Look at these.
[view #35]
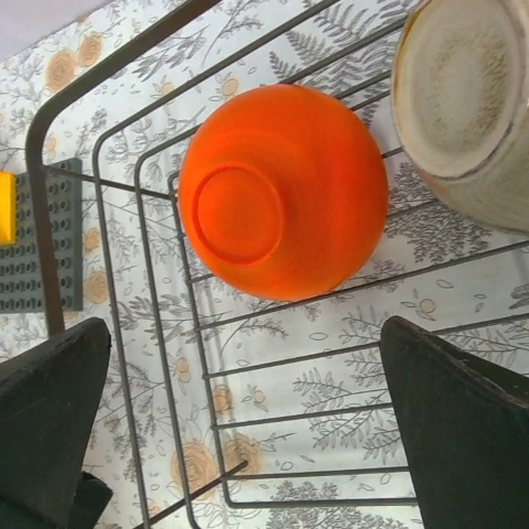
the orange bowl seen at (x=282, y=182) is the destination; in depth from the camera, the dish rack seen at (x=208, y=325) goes closer
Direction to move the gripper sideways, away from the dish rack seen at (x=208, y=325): right.
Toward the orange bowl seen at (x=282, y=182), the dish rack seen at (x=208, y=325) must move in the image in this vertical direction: up.
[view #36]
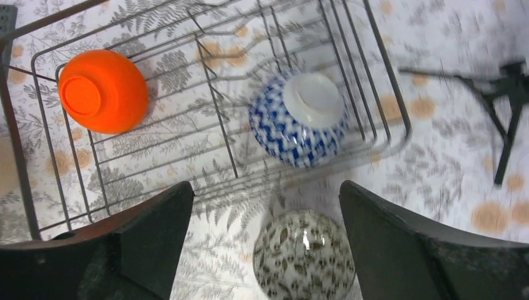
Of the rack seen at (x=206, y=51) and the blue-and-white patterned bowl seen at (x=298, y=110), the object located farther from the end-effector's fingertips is the rack.
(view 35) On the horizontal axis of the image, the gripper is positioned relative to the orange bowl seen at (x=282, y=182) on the left.
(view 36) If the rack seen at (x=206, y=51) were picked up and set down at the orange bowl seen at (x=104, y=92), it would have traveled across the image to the left.
